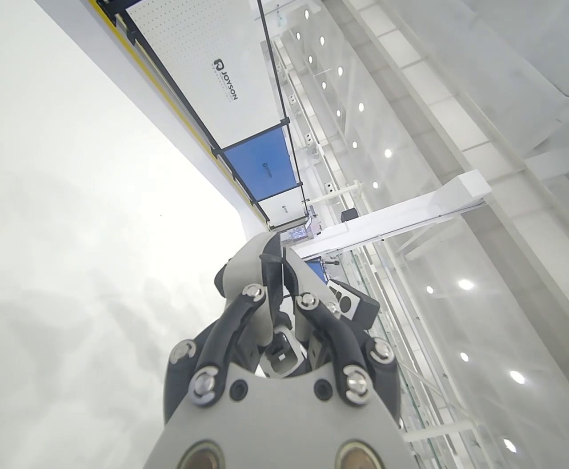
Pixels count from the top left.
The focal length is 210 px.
(1) What is the direct line distance between the surface at [278, 139] and the surface at [131, 401]?
Solution: 272.0cm.
(2) The surface at [485, 171] or the surface at [278, 139]: which one is nearer the camera?
Solution: The surface at [278, 139].
(3) If I'm looking through this camera, how far away is the surface at [449, 380]?
Solution: 430.1cm.
